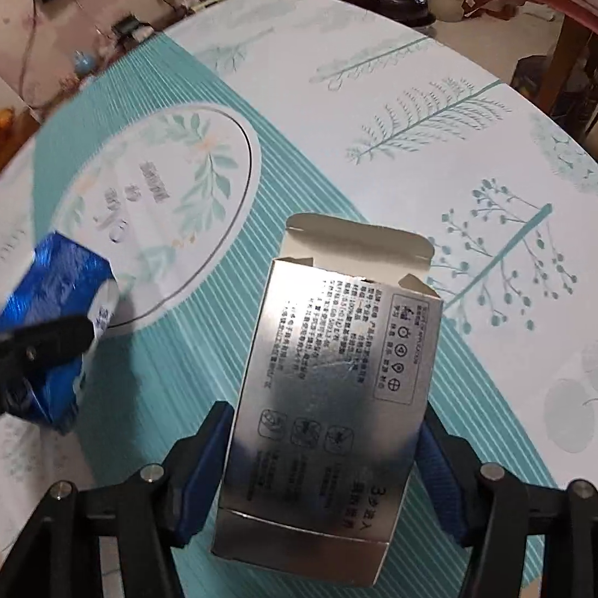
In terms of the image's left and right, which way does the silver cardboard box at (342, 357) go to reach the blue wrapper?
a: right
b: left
b

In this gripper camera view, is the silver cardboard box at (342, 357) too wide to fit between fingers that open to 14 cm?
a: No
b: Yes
a

